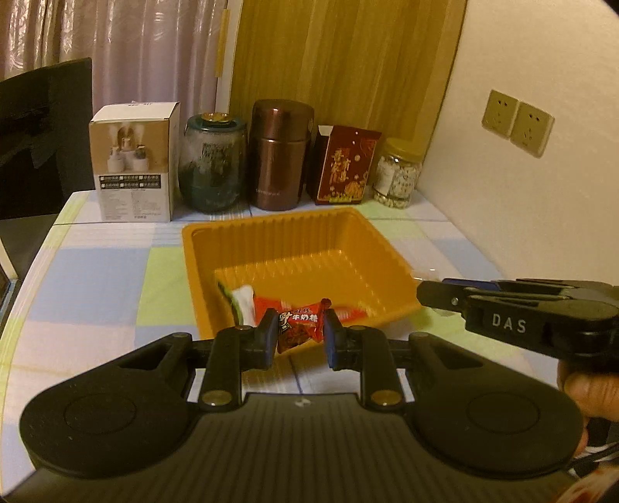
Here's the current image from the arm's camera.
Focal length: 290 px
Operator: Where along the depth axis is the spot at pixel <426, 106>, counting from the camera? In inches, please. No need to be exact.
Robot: It's 24 inches away.
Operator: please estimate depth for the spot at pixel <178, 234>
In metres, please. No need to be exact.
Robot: Approximately 0.45 metres.
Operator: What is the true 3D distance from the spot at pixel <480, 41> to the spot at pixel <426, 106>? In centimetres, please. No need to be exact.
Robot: About 24 centimetres apart.
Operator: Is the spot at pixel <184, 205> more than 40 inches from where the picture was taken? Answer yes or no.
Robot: No
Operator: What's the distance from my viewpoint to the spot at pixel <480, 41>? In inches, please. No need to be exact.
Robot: Around 18 inches.
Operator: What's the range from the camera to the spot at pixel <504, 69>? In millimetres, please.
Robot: I'd estimate 416 millimetres.
